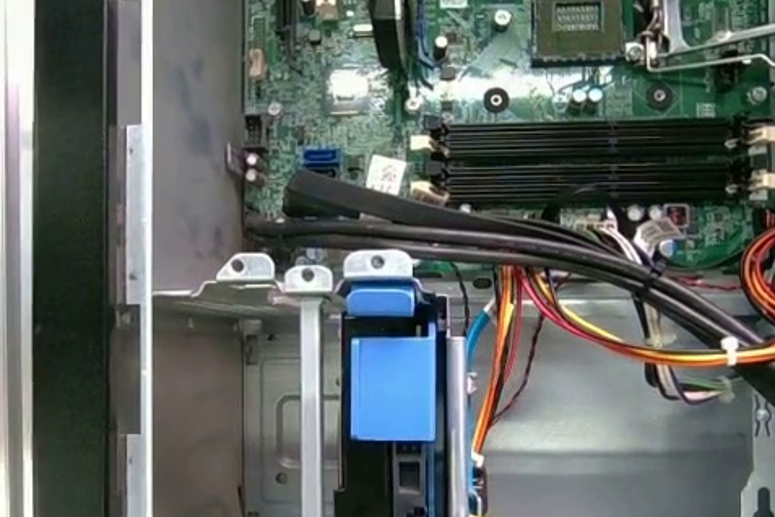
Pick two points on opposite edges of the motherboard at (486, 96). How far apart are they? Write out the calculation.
Real span ≈ 24.5 cm
Endpoints: (245, 87), (773, 108)
Apparent span = sqrt((773 - 245)^2 + (108 - 87)^2) = 528 px
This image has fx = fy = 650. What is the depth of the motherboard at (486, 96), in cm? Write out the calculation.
Depth = focal length * real span / apparent span = 650 * 24.5 / 528 = 30.2 cm
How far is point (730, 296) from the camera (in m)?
0.292
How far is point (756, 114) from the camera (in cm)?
29.0
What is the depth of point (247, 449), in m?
0.318
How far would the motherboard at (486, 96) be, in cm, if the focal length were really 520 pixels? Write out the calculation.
Depth = focal length * real span / apparent span = 520 * 24.5 / 528 = 24.1 cm
